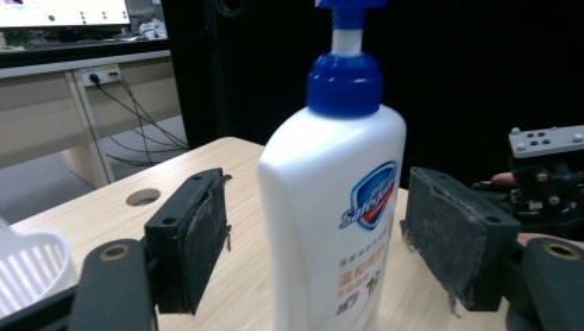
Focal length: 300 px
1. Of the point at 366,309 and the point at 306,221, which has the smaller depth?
the point at 306,221
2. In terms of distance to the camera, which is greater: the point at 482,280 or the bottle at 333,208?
It's the bottle at 333,208.
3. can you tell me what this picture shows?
a robot gripper has its two black jaws on either side of a white and blue pump bottle on a light wooden table, with a white slotted container at the left and a desk with cables in the background.
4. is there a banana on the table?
no, there's no banana on the table.
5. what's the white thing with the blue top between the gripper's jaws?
it's a safeguard pump bottle, probably hand soap.
